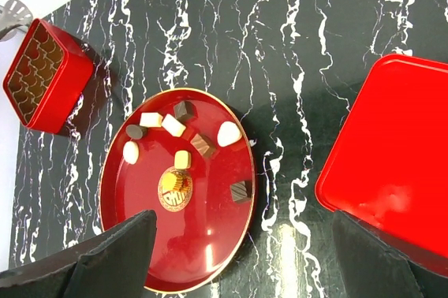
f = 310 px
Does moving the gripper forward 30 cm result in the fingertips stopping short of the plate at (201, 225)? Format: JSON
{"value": false}

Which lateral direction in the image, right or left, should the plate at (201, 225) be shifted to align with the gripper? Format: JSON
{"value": "right"}

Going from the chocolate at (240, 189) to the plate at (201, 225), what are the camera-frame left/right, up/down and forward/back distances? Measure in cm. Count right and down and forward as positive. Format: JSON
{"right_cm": -5.6, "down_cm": 5.4, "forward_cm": 4.3}

